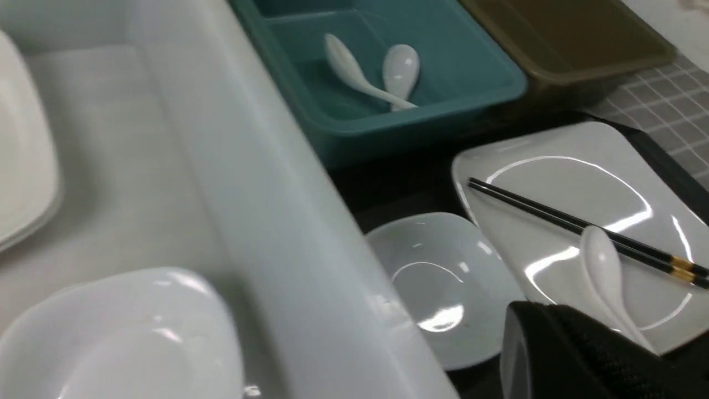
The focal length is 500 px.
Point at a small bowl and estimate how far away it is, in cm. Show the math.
Position in the image: (454, 283)
Endpoints: (414, 215), (495, 354)
Span in the image = √((495 − 414)² + (354 − 215)²) = 161 px
Physical span ≈ 12.5 cm
Depth = focal length × physical span / span in the image = 500 × 12.5 / 161 = 38.8 cm
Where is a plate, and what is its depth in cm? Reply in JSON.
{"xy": [572, 167], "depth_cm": 52.8}
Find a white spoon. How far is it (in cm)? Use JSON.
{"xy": [599, 254], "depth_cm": 43.4}
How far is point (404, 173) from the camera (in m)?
0.473
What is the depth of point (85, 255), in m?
0.361
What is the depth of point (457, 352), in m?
0.360
